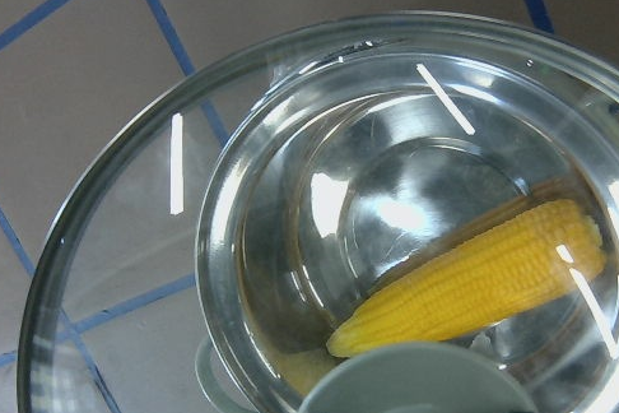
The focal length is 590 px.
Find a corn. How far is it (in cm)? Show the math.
Pixel: (519, 265)
Endpoints: (445, 253), (481, 326)
Size in pixels = √((481 − 445)² + (326 − 253)²) = 81 px
Real size ≈ 4.6 cm
Depth = focal length × real size ÷ size in pixels = 590 × 4.6 ÷ 81 = 33.5 cm
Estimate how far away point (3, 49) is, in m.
0.476
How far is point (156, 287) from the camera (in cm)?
48.1
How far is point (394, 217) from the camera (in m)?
0.322
